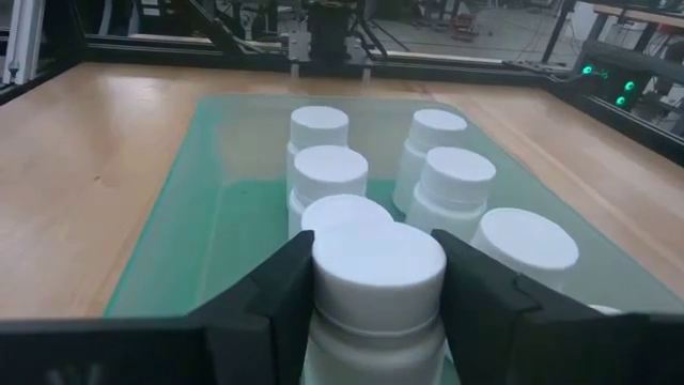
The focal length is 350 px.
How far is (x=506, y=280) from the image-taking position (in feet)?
0.24

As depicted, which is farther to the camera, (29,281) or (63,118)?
(63,118)

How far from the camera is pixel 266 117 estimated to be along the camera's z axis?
0.25 meters

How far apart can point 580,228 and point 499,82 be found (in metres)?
0.38

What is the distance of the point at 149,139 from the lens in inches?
12.27

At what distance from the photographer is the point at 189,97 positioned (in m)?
0.40

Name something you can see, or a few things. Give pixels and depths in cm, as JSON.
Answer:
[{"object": "pill bottle", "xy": [376, 272], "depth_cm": 8.2}]

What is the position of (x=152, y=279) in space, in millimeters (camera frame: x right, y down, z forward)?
(-100, 47, 184)

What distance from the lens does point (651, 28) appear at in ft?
10.54

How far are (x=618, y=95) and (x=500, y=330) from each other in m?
3.90

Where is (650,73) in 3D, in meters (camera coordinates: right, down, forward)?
(2.520, -0.965, 2.804)

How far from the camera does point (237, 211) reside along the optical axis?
240 millimetres

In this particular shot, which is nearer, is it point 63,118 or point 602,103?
point 63,118

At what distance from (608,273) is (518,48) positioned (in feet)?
15.79

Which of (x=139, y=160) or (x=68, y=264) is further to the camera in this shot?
(x=139, y=160)

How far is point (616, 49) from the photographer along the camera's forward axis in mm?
3121

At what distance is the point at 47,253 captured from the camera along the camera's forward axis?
19.4cm

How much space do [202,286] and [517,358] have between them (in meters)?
0.16
